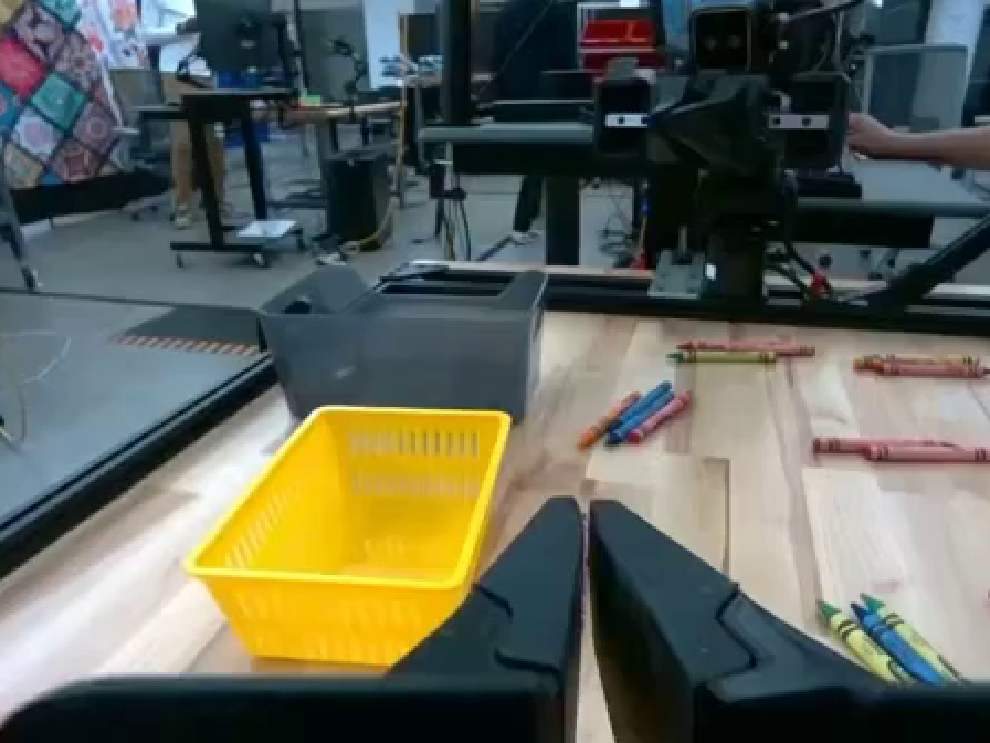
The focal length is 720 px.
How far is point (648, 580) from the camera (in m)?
0.077
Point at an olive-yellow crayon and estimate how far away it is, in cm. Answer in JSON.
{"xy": [840, 629], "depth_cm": 31.4}
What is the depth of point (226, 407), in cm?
53.3
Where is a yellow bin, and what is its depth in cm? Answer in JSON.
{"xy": [361, 584], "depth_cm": 26.8}
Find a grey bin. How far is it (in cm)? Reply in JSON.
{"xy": [398, 343], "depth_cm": 48.3}
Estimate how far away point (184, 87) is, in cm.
412.5
